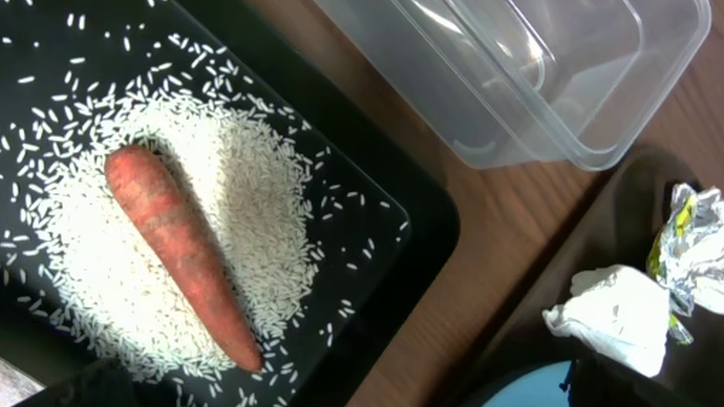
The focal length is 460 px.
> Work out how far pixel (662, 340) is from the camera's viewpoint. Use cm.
29.0
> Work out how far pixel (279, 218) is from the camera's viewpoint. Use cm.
25.9
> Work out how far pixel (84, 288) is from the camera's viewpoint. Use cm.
22.2
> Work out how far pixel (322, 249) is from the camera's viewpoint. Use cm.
26.7
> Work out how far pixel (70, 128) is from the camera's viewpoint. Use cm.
22.6
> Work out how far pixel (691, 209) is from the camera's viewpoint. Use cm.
27.6
